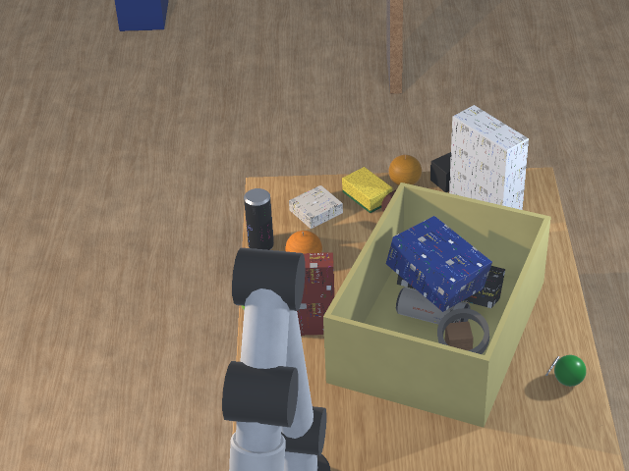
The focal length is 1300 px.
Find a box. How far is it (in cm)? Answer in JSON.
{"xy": [487, 159], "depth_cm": 260.9}
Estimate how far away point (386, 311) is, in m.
2.506
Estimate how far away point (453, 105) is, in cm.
424.3
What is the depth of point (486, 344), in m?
2.369
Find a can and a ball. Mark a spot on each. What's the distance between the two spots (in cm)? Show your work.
Can: at (258, 219), depth ≈ 258.8 cm
Ball: at (570, 370), depth ≈ 231.0 cm
Offset across the image ≈ 62.9 cm
Depth offset = 258.8 − 231.0 = 27.8 cm
Distance = √(offset across the image² + depth offset²) = √(62.9² + 27.8²) = 68.8 cm
